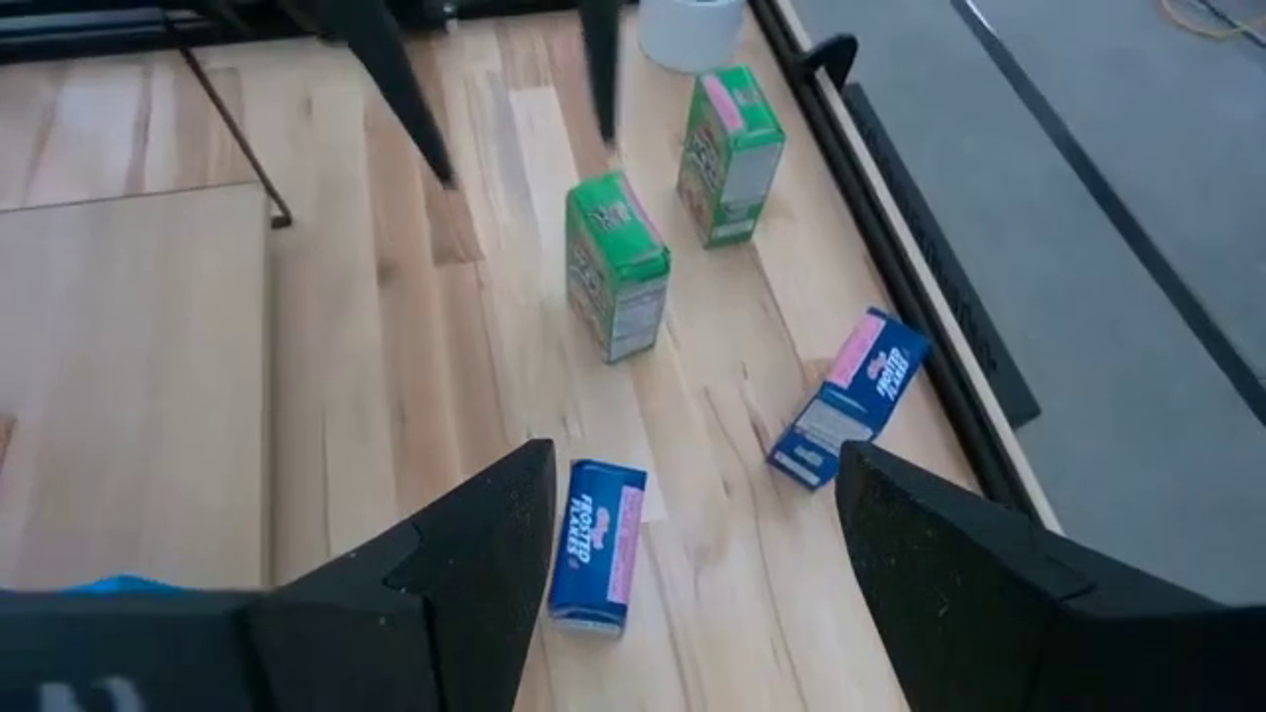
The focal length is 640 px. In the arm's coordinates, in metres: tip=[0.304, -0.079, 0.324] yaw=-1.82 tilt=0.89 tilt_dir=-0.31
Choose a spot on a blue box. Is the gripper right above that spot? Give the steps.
Blue box: at (596, 544)
Going straight down, the gripper lands at: (623, 660)
Gap right in the image ≈ -0.018 m
Gap up in the image ≈ 0.039 m
Image right, in the arm's axes = (cos(yaw), sin(yaw)) = (cos(-1.82), sin(-1.82)) = (-0.247, -0.969)
Image up, in the arm's axes = (-sin(yaw), cos(yaw)) = (0.969, -0.247)
Move = gap right × image right + gap up × image up = -0.018 × (-0.247, -0.969) + 0.039 × (0.969, -0.247) = (0.042, 0.008) m
Goal = tip + move = (0.304, -0.079) + (0.042, 0.008) = (0.346, -0.071) m
Length of the move = √(0.042² + 0.008²) = 0.043 m
Lined up (within 0.02 m)? 0.043 ≥ 0.02, so no
